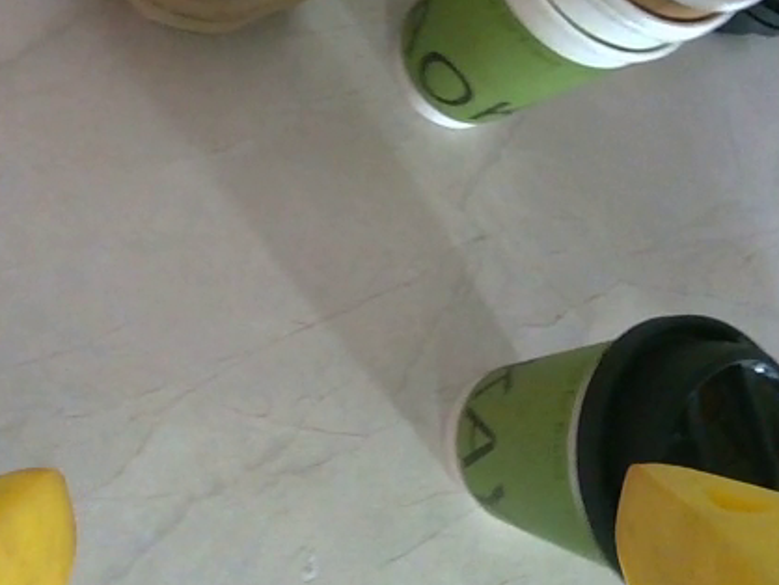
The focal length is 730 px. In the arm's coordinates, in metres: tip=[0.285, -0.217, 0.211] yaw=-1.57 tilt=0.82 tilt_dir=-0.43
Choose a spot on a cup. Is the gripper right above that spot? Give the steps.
Cup: at (554, 429)
Going straight down, the gripper lands at: (122, 463)
Offset right in the image ≈ 0.115 m
Offset up in the image ≈ 0.010 m
Image right, in the arm's axes = (cos(yaw), sin(yaw)) = (cos(-1.57), sin(-1.57)) = (0.001, -1.000)
Image up, in the arm's axes = (-sin(yaw), cos(yaw)) = (1.000, 0.001)
Move = offset right × image right + offset up × image up = 0.115 × (0.001, -1.000) + 0.010 × (1.000, 0.001) = (0.010, -0.115) m
Goal = tip + move = (0.285, -0.217) + (0.010, -0.115) = (0.295, -0.332) m
Length of the move = √(0.010² + (-0.115)²) = 0.115 m
Lined up (within 0.02 m)? 0.115 ≥ 0.02, so no
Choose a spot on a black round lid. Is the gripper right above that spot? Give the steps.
Black round lid: at (686, 392)
Going straight down, the gripper lands at: (122, 463)
Offset right in the image ≈ 0.134 m
Offset up in the image ≈ 0.020 m
Image right, in the arm's axes = (cos(yaw), sin(yaw)) = (cos(-1.57), sin(-1.57)) = (0.001, -1.000)
Image up, in the arm's axes = (-sin(yaw), cos(yaw)) = (1.000, 0.001)
Move = offset right × image right + offset up × image up = 0.134 × (0.001, -1.000) + 0.020 × (1.000, 0.001) = (0.020, -0.134) m
Goal = tip + move = (0.285, -0.217) + (0.020, -0.134) = (0.305, -0.351) m
Length of the move = √(0.020² + (-0.134)²) = 0.135 m
Lined up (within 0.02 m)? 0.135 ≥ 0.02, so no
